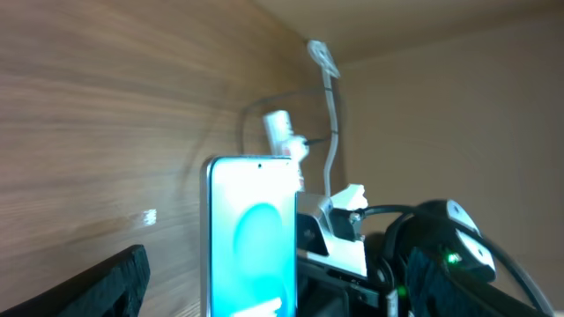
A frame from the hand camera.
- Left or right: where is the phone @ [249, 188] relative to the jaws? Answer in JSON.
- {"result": "left"}
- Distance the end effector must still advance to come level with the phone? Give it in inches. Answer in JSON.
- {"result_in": 2.6}
